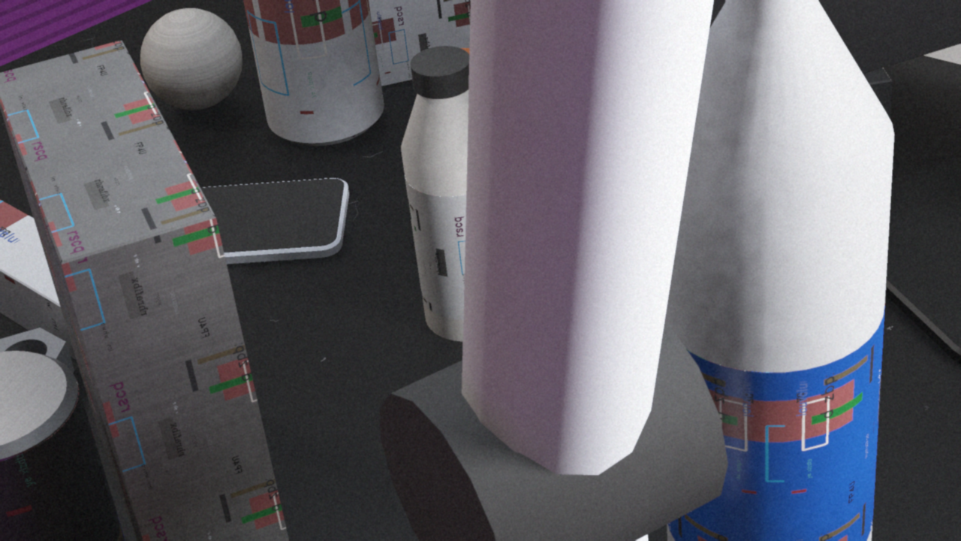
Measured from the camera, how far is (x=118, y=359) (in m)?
0.672

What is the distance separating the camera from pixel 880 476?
0.809m

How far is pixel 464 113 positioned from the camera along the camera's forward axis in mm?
852

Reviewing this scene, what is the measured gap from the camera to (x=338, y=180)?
1.046 metres

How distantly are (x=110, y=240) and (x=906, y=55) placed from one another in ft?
1.305

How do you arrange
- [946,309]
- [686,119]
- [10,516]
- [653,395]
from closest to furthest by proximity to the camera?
[686,119]
[653,395]
[10,516]
[946,309]

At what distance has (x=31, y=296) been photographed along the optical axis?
93.7 centimetres

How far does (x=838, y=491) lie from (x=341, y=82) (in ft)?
1.613

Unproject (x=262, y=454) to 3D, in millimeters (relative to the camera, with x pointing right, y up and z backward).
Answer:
(-92, -78, -725)

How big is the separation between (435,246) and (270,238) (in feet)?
0.500

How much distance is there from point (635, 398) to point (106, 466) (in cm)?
41.5

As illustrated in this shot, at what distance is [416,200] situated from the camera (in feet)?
2.881

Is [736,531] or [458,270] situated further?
[458,270]

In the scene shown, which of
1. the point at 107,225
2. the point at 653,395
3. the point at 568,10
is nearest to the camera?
the point at 568,10

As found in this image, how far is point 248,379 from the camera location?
0.701m

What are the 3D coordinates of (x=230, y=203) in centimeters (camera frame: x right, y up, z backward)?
(-15.1, 4.1, -103.7)

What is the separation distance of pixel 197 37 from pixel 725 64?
0.582 m

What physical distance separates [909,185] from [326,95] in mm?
357

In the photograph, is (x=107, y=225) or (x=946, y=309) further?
(x=946, y=309)

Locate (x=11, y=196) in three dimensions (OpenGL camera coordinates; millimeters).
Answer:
(-296, 47, -1083)

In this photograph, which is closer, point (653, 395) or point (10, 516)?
point (653, 395)

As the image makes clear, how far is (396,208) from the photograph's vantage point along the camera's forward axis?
40.56 inches

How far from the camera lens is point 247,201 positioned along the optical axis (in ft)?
3.401
